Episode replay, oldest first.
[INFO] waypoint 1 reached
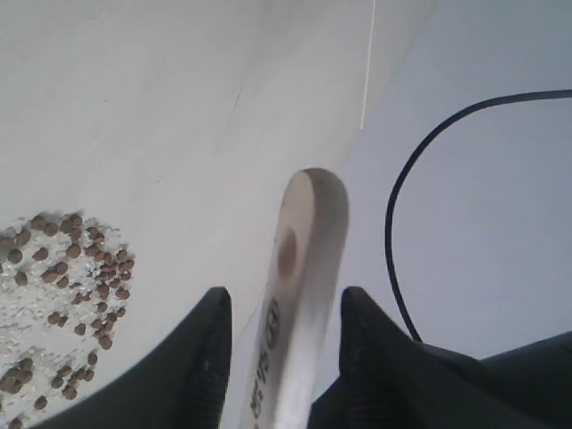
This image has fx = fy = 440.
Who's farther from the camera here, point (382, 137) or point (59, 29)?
Point (382, 137)
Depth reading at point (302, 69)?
49.5 cm
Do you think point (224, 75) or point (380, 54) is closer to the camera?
Point (224, 75)
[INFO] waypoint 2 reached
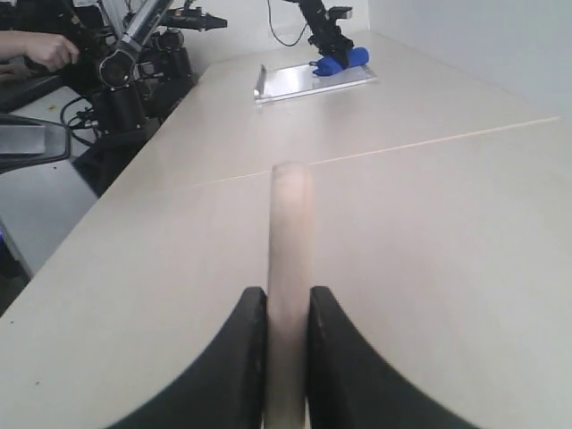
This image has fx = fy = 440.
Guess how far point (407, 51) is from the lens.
130.3 cm
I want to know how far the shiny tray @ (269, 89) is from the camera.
118.0 cm
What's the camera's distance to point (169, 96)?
132.3 cm
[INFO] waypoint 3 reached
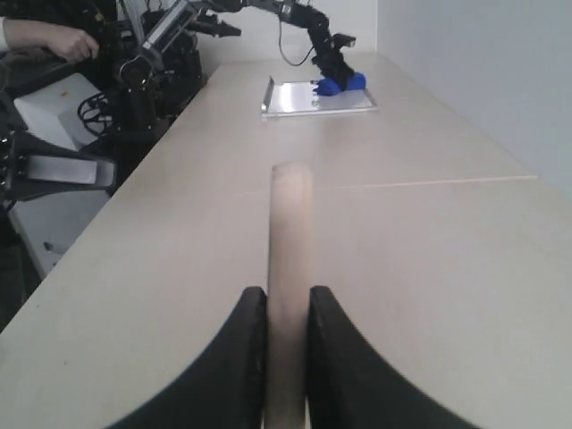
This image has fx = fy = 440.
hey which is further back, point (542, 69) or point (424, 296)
Point (542, 69)
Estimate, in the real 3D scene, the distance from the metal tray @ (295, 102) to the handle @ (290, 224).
118.1 cm
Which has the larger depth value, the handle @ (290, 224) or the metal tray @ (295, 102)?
The metal tray
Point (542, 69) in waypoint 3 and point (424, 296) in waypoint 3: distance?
45.1 cm
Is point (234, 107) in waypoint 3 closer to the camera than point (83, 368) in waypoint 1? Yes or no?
No
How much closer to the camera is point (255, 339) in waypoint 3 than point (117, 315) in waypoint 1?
24.9 cm
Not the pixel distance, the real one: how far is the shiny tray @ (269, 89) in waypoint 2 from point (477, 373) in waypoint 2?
98.9 cm
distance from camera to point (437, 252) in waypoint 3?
55.1 cm
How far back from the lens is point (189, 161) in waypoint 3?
89.3 cm
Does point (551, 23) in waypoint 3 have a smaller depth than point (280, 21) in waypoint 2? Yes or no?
Yes
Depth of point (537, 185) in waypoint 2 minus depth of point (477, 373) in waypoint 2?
19.8 cm
